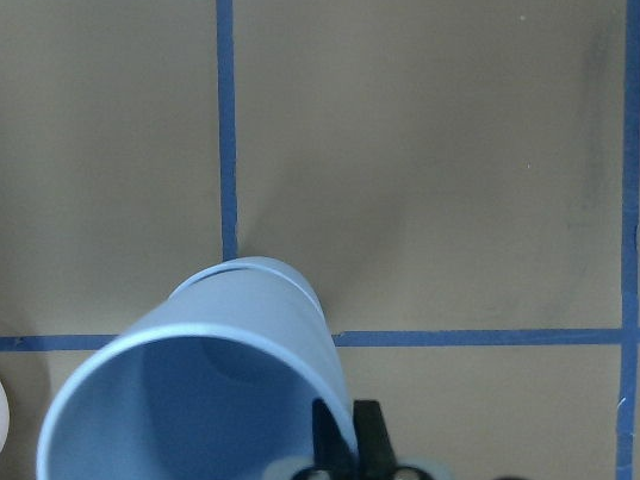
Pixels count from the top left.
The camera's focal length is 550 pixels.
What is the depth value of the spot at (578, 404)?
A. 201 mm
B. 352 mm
B.
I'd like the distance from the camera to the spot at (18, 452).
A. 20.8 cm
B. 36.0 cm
B.
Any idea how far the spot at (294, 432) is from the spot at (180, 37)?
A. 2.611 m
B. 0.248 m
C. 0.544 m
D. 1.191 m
B.
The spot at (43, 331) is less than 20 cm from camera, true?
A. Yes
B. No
B.
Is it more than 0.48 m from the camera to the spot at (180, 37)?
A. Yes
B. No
B.
